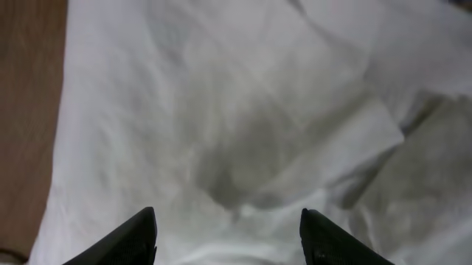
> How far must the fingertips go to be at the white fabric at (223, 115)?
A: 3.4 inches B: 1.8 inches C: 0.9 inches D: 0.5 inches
B: 1.8 inches
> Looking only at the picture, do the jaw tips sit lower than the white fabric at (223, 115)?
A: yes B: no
A: yes
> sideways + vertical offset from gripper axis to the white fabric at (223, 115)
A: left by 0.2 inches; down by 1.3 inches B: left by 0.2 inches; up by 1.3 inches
B: left by 0.2 inches; up by 1.3 inches
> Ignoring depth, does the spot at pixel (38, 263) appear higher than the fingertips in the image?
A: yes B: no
B: no
